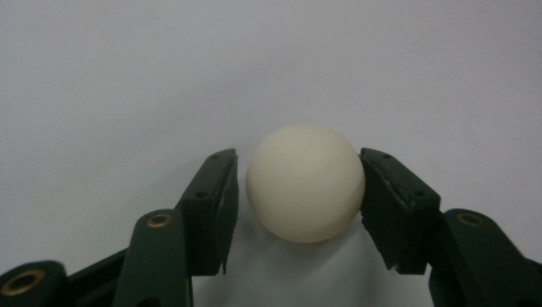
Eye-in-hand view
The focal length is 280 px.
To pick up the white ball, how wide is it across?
Probably around 1.3 in.
